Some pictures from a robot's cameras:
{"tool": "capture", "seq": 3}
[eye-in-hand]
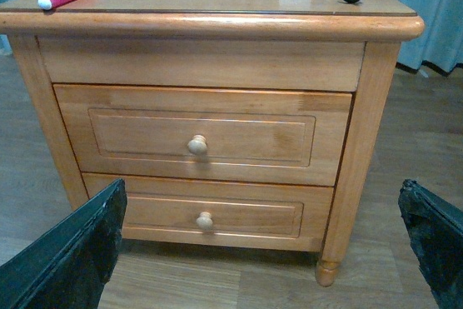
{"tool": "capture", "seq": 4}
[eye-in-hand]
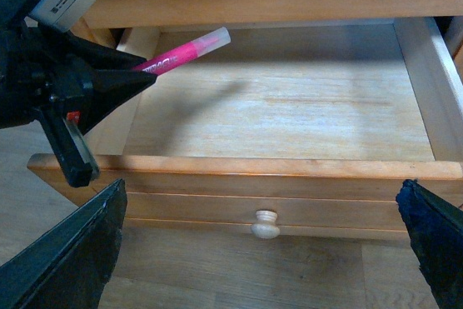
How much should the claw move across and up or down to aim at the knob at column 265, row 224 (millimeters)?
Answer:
Right by 22 millimetres and down by 145 millimetres.
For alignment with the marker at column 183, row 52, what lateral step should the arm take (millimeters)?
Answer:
Left by 49 millimetres.
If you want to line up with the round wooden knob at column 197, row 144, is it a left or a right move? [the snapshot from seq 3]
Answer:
Left.
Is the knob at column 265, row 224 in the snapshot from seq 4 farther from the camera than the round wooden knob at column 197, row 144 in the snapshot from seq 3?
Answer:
Nope.
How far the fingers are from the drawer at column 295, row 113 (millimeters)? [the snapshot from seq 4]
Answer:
294 millimetres.
